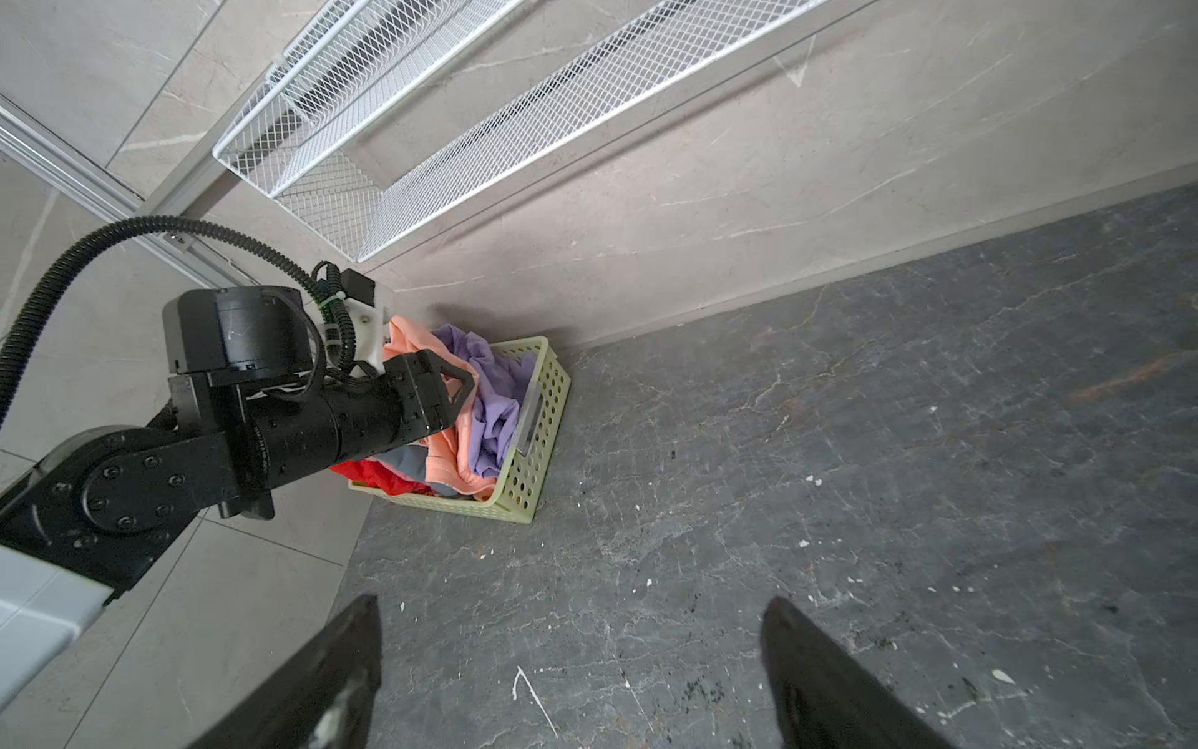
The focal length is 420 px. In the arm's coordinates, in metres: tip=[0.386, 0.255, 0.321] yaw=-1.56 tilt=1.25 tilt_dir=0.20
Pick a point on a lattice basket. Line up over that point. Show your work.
Lattice basket: pixel (372, 48)
Going straight down, the gripper lands at: (784, 723)
Error right in the picture ≈ -0.127 m
Error up in the picture ≈ 0.384 m
Picture right, in the arm's axes = (cos(yaw), sin(yaw)) = (cos(-1.56), sin(-1.56)) = (0.011, -1.000)
Picture up, in the arm's axes = (-sin(yaw), cos(yaw)) = (1.000, 0.011)
Move = error right * picture right + error up * picture up = -0.127 * (0.011, -1.000) + 0.384 * (1.000, 0.011) = (0.383, 0.131) m
Goal = tip + move = (0.386, 0.255) + (0.383, 0.131) = (0.769, 0.386) m
Length of the move = sqrt(0.383^2 + 0.131^2) = 0.405 m
Lined up before the move (within 0.02 m)? 0.405 >= 0.02, so no
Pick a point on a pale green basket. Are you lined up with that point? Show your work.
Pale green basket: pixel (509, 505)
Going straight down, the gripper lands at: (784, 723)
Error right in the picture ≈ -0.217 m
Error up in the picture ≈ 0.182 m
Picture right, in the arm's axes = (cos(yaw), sin(yaw)) = (cos(-1.56), sin(-1.56)) = (0.011, -1.000)
Picture up, in the arm's axes = (-sin(yaw), cos(yaw)) = (1.000, 0.011)
Move = error right * picture right + error up * picture up = -0.217 * (0.011, -1.000) + 0.182 * (1.000, 0.011) = (0.180, 0.219) m
Goal = tip + move = (0.386, 0.255) + (0.180, 0.219) = (0.566, 0.474) m
Length of the move = sqrt(0.180^2 + 0.219^2) = 0.283 m
Lined up (within 0.02 m)? 0.283 >= 0.02, so no
